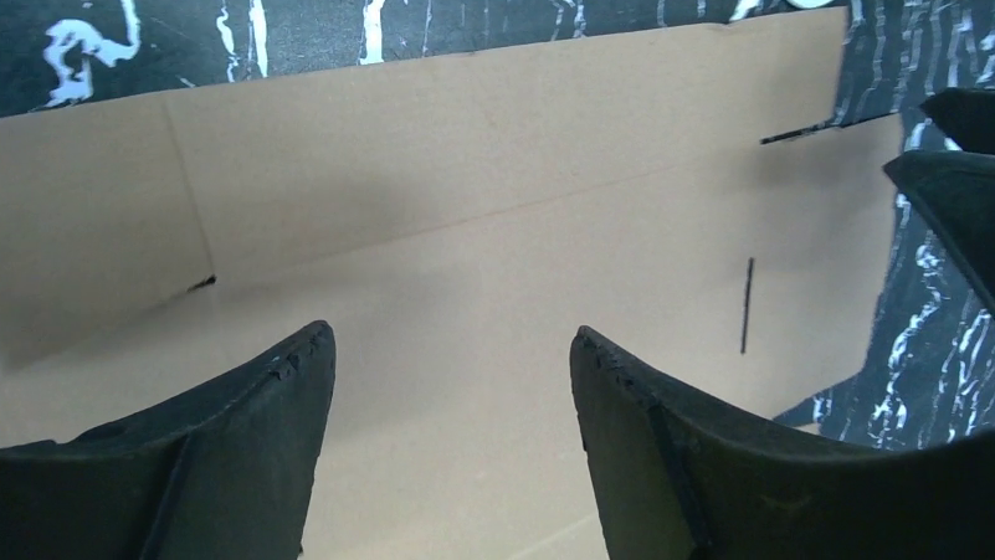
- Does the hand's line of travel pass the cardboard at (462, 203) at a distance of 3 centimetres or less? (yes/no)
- yes
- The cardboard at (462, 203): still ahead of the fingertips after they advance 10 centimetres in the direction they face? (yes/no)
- no
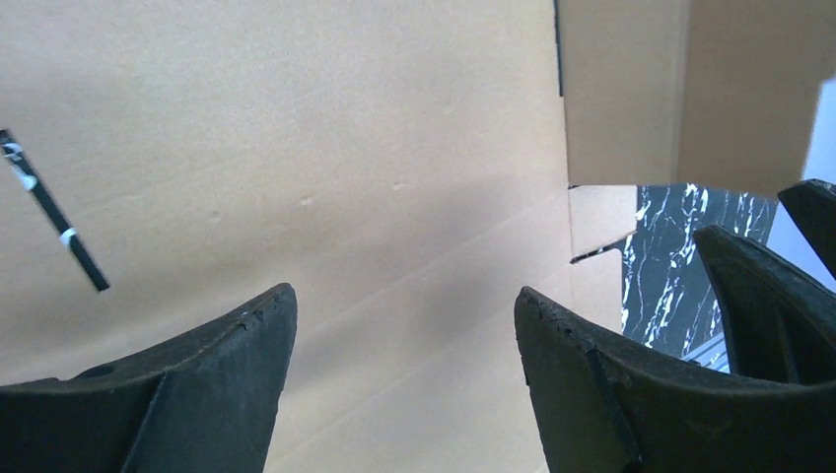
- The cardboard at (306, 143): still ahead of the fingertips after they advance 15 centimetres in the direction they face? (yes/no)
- no
